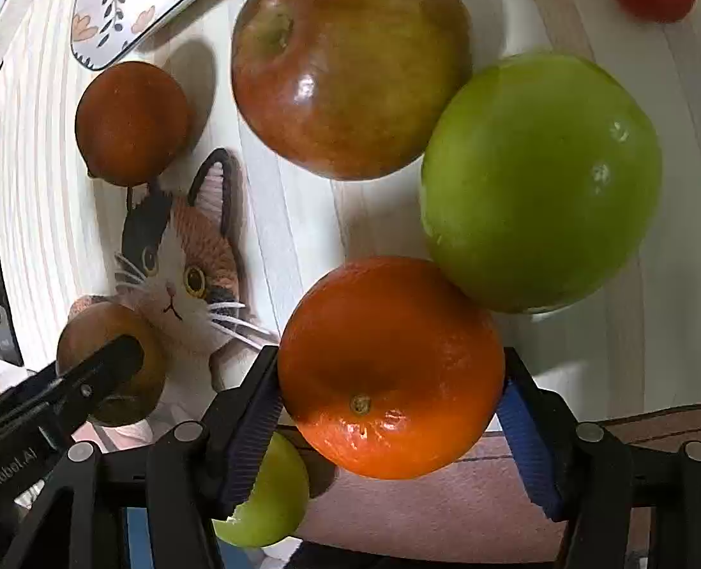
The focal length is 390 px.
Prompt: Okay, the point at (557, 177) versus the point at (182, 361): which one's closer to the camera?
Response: point at (557, 177)

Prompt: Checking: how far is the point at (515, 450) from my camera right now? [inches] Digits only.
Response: 3.6

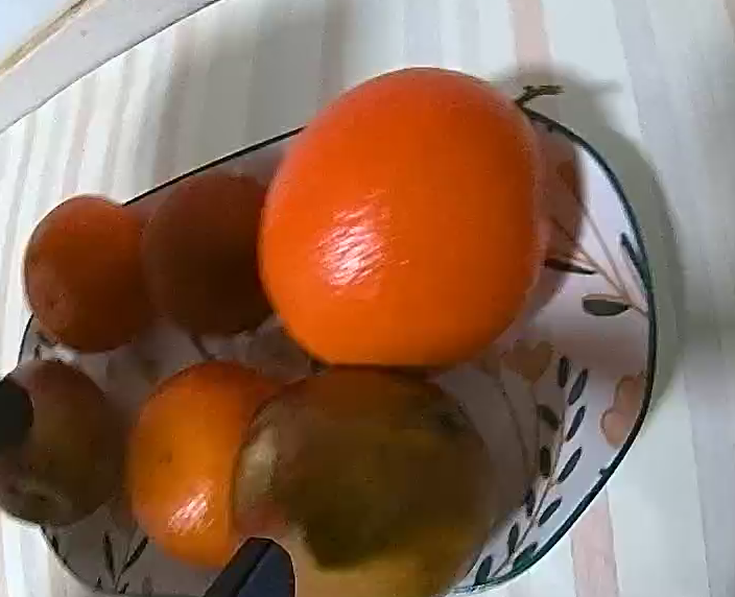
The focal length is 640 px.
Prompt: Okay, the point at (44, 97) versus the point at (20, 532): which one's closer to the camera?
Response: point at (20, 532)

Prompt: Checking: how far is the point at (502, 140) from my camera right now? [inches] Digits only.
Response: 5.8

